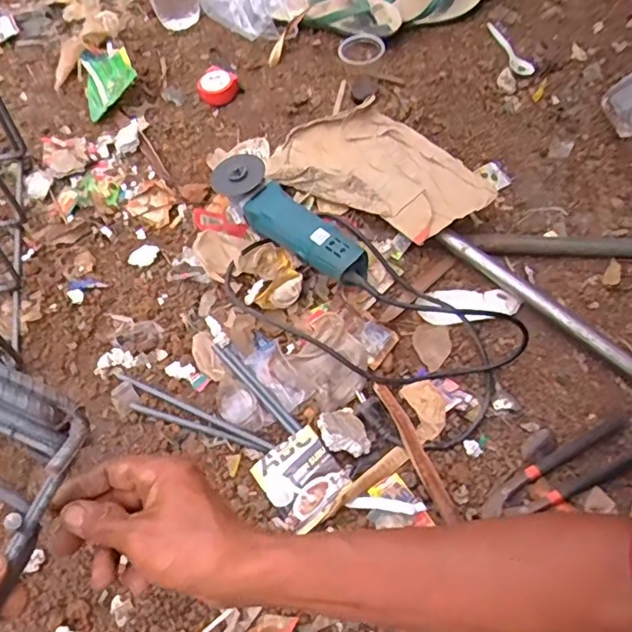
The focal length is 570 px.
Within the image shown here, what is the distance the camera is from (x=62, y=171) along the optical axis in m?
0.87

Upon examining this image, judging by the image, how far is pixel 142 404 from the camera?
68.8 centimetres

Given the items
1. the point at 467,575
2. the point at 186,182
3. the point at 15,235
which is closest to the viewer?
the point at 467,575

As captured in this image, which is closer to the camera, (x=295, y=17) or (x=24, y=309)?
(x=24, y=309)

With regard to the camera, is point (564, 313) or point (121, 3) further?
point (121, 3)

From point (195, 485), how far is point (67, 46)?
970 millimetres

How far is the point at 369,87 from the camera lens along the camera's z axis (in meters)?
0.95

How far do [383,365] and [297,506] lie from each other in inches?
7.77

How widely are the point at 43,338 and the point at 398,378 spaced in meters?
0.46

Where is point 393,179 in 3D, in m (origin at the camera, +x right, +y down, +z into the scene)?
(0.112, -0.197, 0.821)

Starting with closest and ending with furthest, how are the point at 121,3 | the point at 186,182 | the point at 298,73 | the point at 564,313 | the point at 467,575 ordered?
the point at 467,575, the point at 564,313, the point at 186,182, the point at 298,73, the point at 121,3

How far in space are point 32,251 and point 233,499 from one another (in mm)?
455

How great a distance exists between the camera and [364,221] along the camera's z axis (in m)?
0.81

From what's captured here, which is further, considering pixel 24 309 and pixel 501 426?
pixel 24 309

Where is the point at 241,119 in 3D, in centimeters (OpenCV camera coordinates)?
(-12.4, -32.7, 94.3)

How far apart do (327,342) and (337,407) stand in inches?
3.12

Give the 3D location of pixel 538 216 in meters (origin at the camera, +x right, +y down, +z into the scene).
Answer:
(0.327, -0.147, 0.838)

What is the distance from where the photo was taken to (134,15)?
1.07 m

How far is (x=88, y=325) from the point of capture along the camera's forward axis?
742 mm

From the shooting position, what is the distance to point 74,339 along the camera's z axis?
0.73m

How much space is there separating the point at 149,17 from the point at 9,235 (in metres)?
0.54

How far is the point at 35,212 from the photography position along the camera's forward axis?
0.85 metres

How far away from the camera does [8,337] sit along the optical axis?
0.72m
